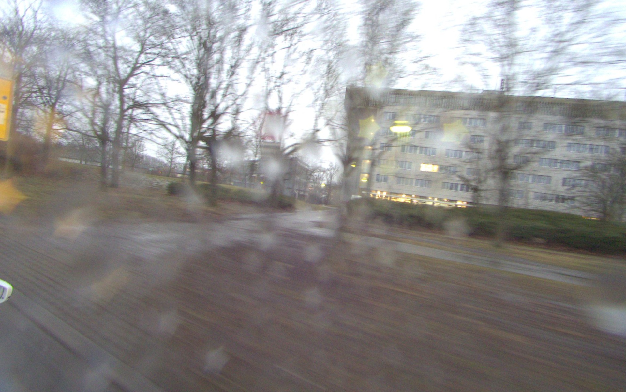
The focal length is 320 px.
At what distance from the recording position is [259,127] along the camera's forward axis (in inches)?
248

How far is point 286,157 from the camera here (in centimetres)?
632

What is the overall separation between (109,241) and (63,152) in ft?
47.7

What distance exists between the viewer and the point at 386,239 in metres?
12.3

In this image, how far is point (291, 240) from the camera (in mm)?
9338

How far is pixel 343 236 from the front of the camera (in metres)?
6.07

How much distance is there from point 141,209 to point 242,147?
8.26 meters

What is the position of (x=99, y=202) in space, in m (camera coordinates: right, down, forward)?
(-8.76, -0.08, 13.10)

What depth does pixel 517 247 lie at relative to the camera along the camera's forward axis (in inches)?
671

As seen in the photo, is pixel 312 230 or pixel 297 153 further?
pixel 312 230

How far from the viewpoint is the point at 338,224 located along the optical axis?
6.09 meters

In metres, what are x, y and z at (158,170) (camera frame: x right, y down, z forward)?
(-36.18, -7.63, 74.54)

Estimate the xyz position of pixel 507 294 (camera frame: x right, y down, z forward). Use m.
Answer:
(3.57, 1.60, 5.96)

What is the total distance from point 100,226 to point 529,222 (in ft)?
74.2

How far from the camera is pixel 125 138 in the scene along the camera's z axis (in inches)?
1254

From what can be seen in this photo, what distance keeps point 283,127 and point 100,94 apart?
1481cm

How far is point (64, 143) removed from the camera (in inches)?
691

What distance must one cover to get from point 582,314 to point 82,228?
10.9 metres

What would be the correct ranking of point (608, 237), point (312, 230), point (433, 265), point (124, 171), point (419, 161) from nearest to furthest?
point (433, 265)
point (312, 230)
point (608, 237)
point (124, 171)
point (419, 161)

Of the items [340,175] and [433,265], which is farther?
[433,265]

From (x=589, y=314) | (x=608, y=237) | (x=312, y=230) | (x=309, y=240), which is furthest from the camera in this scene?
(x=608, y=237)

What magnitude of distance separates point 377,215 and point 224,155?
16.7 meters

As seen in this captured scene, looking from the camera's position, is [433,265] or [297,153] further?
[433,265]
